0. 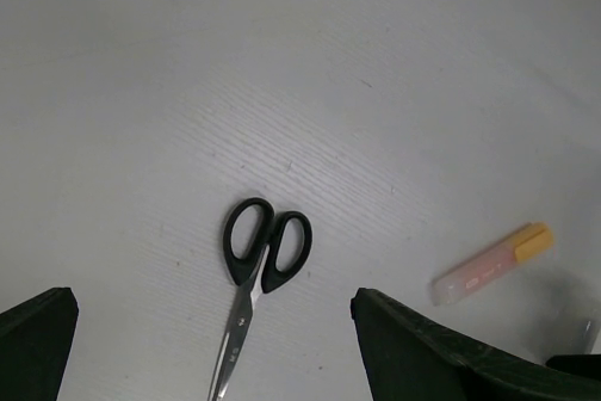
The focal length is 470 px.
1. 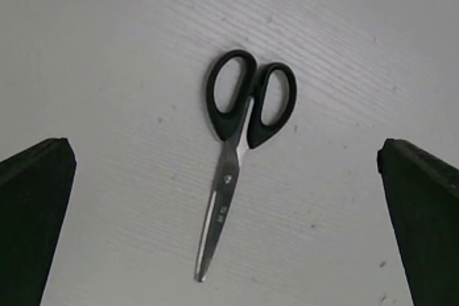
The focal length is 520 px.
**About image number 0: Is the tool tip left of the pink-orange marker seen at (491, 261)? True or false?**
True.

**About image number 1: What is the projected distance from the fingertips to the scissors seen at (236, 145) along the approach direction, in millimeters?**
112

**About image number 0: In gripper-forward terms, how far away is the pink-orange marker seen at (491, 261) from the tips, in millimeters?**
145

